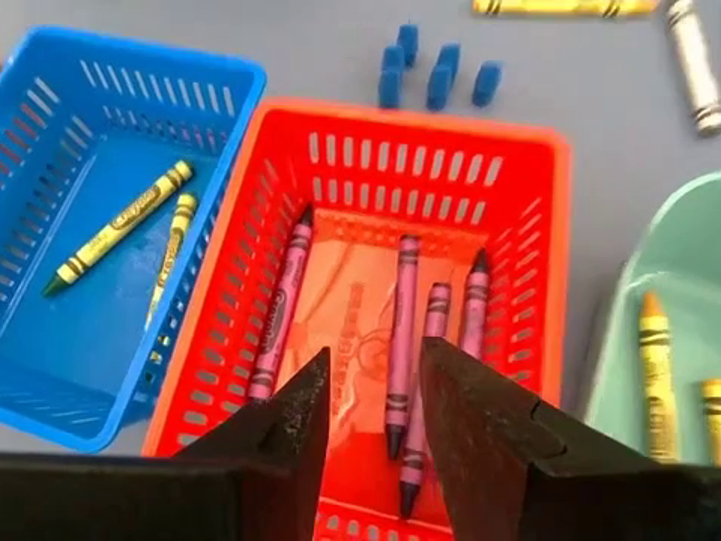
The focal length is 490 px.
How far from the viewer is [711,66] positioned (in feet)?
0.84

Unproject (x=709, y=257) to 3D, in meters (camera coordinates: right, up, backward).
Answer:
(0.132, 0.005, -0.195)

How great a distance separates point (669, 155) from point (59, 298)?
0.946 feet

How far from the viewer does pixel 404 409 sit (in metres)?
0.19

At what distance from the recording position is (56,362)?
7.83 inches

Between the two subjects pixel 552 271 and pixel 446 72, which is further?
pixel 446 72

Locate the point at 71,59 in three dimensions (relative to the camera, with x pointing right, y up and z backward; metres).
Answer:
(-0.128, 0.094, -0.205)

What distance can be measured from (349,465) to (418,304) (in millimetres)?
70

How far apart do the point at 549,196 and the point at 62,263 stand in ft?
0.69

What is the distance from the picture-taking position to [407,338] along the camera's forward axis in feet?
0.64

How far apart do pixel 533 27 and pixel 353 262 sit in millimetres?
165

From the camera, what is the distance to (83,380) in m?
0.20

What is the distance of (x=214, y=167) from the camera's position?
235 mm

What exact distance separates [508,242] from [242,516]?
6.85 inches

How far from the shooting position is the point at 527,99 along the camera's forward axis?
25.0cm

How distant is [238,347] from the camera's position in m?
0.18

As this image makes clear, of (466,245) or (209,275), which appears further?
(466,245)

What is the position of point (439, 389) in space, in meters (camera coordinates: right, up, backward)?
(0.014, -0.022, -0.089)

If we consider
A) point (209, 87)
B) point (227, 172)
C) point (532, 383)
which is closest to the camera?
point (532, 383)

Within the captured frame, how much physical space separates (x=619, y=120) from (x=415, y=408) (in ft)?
0.56

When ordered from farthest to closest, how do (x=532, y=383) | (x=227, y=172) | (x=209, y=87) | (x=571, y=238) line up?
(x=571, y=238) → (x=209, y=87) → (x=227, y=172) → (x=532, y=383)

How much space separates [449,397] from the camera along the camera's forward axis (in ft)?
0.28

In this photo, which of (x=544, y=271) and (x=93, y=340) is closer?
(x=544, y=271)
